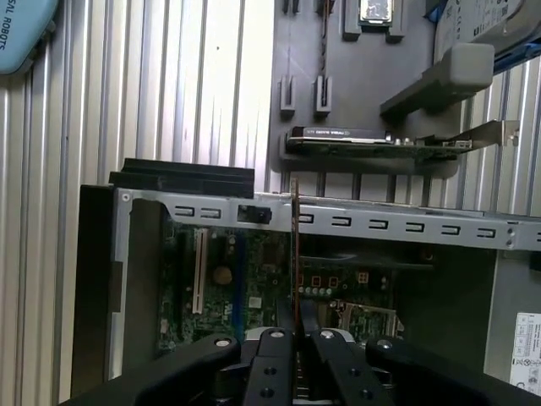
<question>Depth estimate for the upright expansion card at <372, 144>, please. (in centimetres) Format: JSON</question>
<answer>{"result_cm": 28.4}</answer>
<question>Guess how far the spot at <363, 120> is from the lens. (in centimetres) Format: JSON</question>
<answer>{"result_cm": 35.4}</answer>
<question>For the log: distance between the upright expansion card at <372, 144> and the spot at <199, 338> in centimetres? Format: JSON</question>
<answer>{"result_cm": 26.2}</answer>
<question>Find the distance between the spot at <425, 188> and the camera. (in centimetres) Format: JSON</question>
<answer>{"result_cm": 36.8}</answer>
<question>which one closer to camera, the spot at <139, 199> or the spot at <199, 338>? Format: JSON</question>
<answer>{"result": "spot at <139, 199>"}</answer>
<question>Which is further off, the spot at <219, 116> or the spot at <430, 291>? Format: JSON</question>
<answer>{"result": "spot at <219, 116>"}</answer>
<question>What's the spatial distance between the spot at <425, 188> and the spot at <430, 291> in centimetres? Format: JSON</question>
<answer>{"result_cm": 12.5}</answer>
